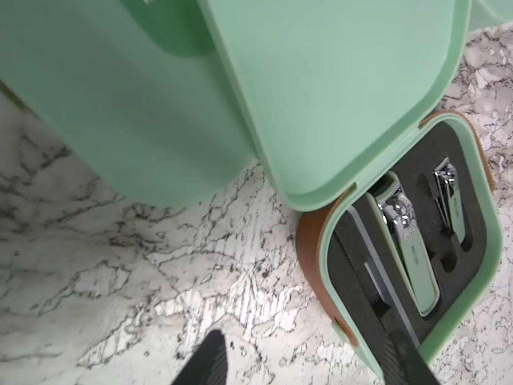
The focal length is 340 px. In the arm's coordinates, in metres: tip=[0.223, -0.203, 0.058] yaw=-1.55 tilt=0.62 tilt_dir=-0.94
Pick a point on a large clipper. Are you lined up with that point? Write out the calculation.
Large clipper: pixel (411, 246)
Where the gripper would land if it went straight down: (237, 275)
Error right in the image ~ 0.083 m
Error up in the image ~ -0.001 m
Image right, in the arm's axes = (cos(yaw), sin(yaw)) = (cos(-1.55), sin(-1.55)) = (0.021, -1.000)
Image up, in the arm's axes = (-sin(yaw), cos(yaw)) = (1.000, 0.021)
Move = error right * image right + error up * image up = 0.083 * (0.021, -1.000) + (-0.001) * (1.000, 0.021) = (0.001, -0.083) m
Goal = tip + move = (0.223, -0.203) + (0.001, -0.083) = (0.224, -0.286) m
Distance to move = sqrt(0.001**2 + (-0.083)**2) = 0.083 m
Lined up (within 0.02 m)? 0.083 >= 0.02, so no
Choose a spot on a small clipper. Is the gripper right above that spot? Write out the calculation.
Small clipper: pixel (449, 199)
Where the gripper would land if it went straight down: (237, 275)
Error right in the image ~ 0.110 m
Error up in the image ~ 0.019 m
Image right, in the arm's axes = (cos(yaw), sin(yaw)) = (cos(-1.55), sin(-1.55)) = (0.021, -1.000)
Image up, in the arm's axes = (-sin(yaw), cos(yaw)) = (1.000, 0.021)
Move = error right * image right + error up * image up = 0.110 * (0.021, -1.000) + 0.019 * (1.000, 0.021) = (0.021, -0.110) m
Goal = tip + move = (0.223, -0.203) + (0.021, -0.110) = (0.244, -0.313) m
Distance to move = sqrt(0.021**2 + (-0.110)**2) = 0.112 m
Lined up (within 0.02 m)? 0.112 >= 0.02, so no
